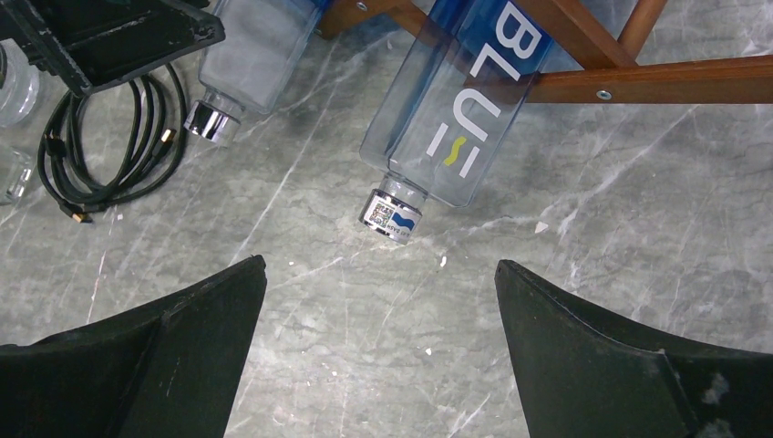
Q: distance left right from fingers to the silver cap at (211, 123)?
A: 12.3 cm to the left
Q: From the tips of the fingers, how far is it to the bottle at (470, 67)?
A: 12.5 cm
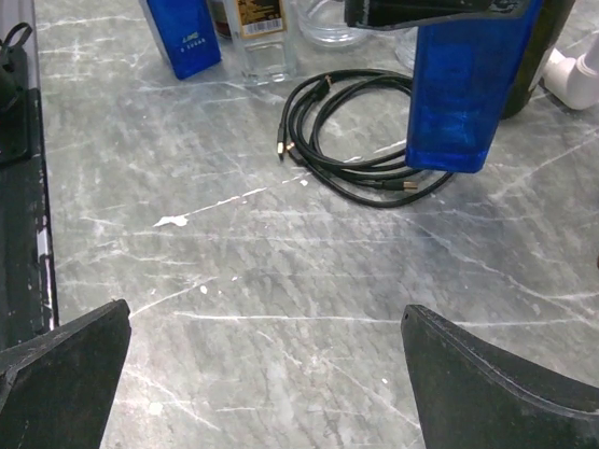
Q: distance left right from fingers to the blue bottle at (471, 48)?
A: 11.9 cm to the right
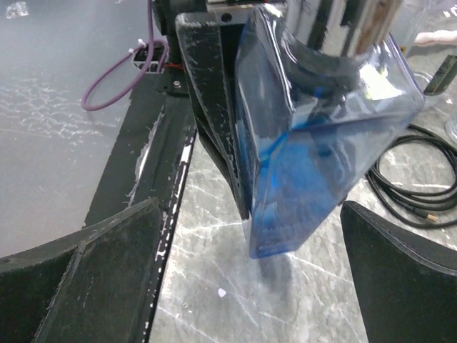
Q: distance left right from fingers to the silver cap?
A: 2.9 cm to the right
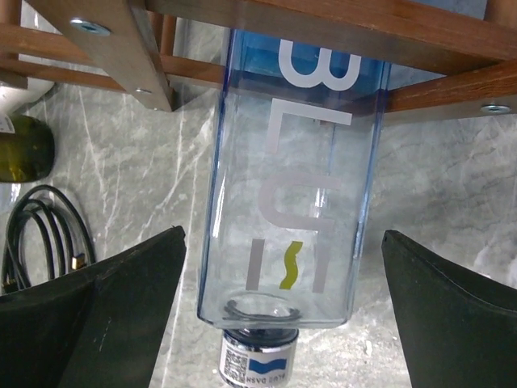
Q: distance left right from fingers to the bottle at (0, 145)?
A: 27.7 cm to the left
